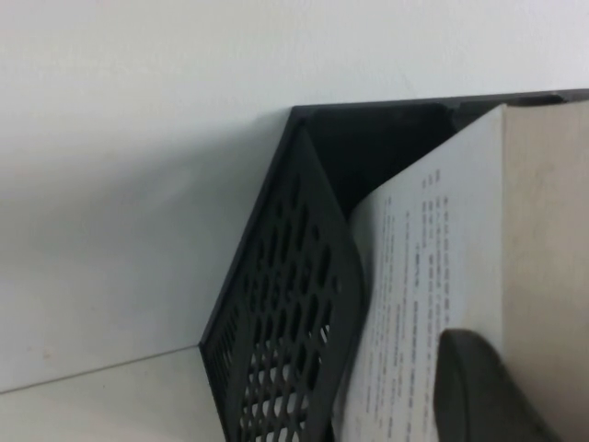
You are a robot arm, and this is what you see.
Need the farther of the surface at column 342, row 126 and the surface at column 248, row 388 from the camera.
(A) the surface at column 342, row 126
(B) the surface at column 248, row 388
B
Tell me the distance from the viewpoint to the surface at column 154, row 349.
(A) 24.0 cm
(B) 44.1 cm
B
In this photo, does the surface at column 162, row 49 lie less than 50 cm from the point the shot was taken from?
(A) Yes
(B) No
A
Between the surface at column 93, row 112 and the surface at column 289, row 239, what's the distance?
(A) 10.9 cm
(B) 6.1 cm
A
